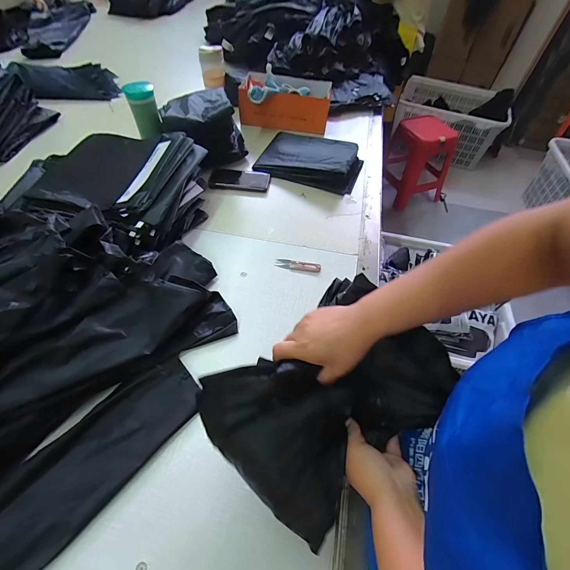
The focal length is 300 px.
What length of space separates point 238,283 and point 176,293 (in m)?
0.143

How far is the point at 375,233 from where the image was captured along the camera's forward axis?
785mm

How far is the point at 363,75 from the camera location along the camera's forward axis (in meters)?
1.402

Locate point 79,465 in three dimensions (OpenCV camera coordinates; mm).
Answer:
(-298, 261, 441)

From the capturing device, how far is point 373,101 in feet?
4.139

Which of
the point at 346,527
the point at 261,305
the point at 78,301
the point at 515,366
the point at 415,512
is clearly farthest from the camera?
the point at 261,305

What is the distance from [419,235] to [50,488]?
2.684 meters

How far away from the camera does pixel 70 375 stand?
0.472 metres

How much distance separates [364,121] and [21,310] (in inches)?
49.28

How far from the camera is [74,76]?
1169 millimetres

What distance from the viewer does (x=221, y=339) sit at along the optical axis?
57.9 centimetres

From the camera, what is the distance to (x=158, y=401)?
0.501m

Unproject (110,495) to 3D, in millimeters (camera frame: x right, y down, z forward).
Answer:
(-245, 297, 429)

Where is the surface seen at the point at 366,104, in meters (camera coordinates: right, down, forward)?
(0.335, -0.744, 1.252)

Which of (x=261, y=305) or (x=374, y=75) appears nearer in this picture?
(x=261, y=305)

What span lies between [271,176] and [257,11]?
953mm

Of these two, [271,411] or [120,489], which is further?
[120,489]

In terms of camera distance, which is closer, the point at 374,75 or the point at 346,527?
the point at 346,527

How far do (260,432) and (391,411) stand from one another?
16.2 centimetres

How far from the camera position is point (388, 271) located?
114.9 cm

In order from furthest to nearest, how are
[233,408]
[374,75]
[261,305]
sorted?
[374,75] > [261,305] > [233,408]

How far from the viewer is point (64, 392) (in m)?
0.472

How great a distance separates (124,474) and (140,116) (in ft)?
2.767
